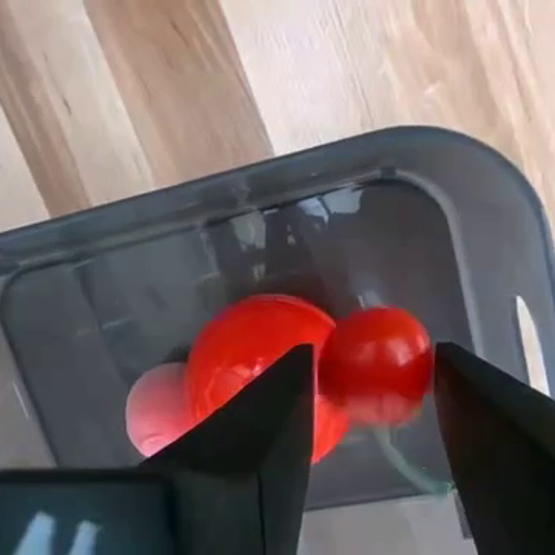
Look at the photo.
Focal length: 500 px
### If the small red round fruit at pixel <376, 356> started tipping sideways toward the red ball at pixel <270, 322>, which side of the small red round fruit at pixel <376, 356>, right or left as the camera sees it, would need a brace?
left

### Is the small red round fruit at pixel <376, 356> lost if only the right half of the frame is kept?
no

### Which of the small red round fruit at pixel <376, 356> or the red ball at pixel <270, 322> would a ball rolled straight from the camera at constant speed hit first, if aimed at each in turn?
the small red round fruit

